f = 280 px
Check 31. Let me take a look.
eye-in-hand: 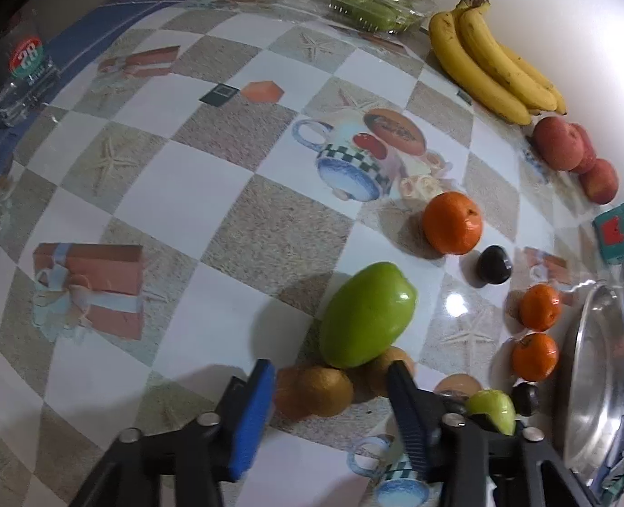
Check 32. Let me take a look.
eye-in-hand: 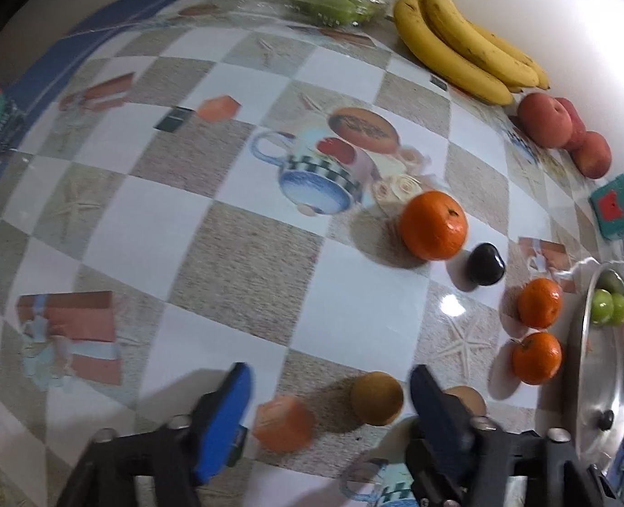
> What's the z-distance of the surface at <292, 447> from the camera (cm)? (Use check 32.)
11.2
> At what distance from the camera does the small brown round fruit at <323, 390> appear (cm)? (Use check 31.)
11.0
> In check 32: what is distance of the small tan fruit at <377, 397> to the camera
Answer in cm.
10.8
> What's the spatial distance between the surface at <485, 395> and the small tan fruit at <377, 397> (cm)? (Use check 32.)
9.0
